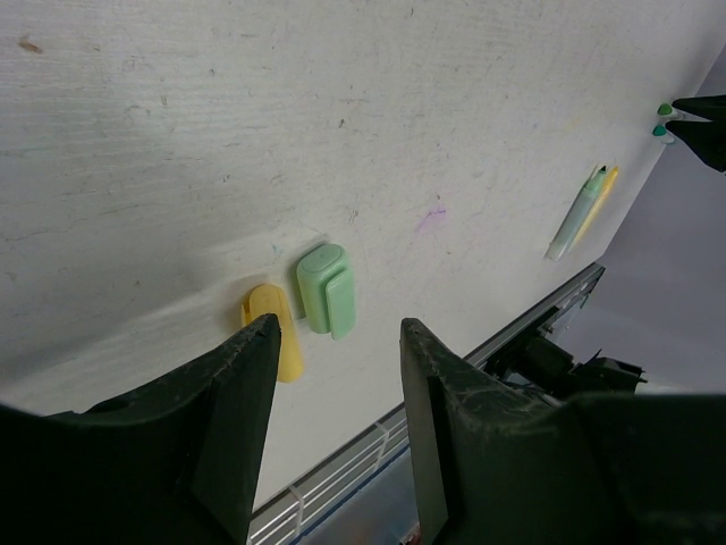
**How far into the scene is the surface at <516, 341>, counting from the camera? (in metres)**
about 0.570m

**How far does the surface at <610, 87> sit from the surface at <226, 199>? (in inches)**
about 13.3in

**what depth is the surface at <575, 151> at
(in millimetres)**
about 363mm

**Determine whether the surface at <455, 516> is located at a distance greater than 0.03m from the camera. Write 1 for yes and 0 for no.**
1

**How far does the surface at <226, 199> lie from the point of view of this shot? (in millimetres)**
about 143mm

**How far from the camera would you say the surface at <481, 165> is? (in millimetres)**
about 257mm

